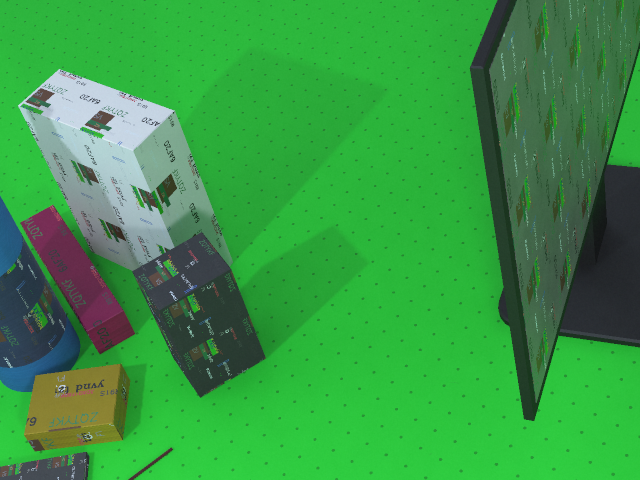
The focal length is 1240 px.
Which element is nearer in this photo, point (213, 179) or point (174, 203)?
point (174, 203)

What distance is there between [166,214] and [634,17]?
1.556 ft

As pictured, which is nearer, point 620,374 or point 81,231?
point 620,374

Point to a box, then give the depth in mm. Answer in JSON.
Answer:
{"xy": [78, 279], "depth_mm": 1258}

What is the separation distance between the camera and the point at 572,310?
3.730ft

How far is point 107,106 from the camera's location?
1.157 m

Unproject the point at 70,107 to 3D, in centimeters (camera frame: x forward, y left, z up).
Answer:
(116.8, 23.6, 12.5)

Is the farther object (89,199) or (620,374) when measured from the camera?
(89,199)

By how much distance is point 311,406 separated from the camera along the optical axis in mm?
1137

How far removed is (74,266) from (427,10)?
1.788 feet

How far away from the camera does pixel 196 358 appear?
1.136 meters

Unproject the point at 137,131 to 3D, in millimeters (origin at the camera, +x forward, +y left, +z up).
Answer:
(1123, 166, 98)

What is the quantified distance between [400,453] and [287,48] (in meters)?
0.614

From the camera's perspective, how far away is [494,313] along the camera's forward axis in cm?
116.6

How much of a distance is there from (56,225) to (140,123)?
243mm

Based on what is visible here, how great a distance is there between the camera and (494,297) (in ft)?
3.870

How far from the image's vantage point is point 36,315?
1.165 metres

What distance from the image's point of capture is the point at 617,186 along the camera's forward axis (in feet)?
4.038
